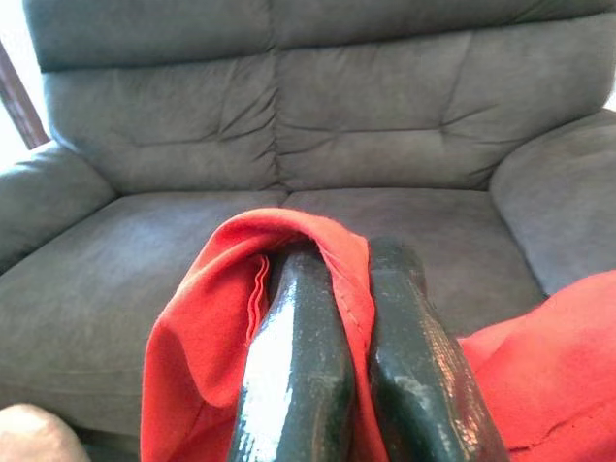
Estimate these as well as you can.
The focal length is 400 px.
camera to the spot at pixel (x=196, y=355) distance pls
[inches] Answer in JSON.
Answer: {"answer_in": 3}
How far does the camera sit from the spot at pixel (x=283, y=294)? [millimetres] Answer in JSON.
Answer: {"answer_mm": 68}
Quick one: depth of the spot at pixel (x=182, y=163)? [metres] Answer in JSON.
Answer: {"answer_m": 0.99}
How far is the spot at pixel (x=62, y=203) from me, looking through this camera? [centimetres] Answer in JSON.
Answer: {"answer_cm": 93}
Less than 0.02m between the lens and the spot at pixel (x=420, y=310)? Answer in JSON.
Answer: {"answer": false}
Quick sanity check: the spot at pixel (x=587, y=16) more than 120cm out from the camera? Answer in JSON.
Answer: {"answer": false}
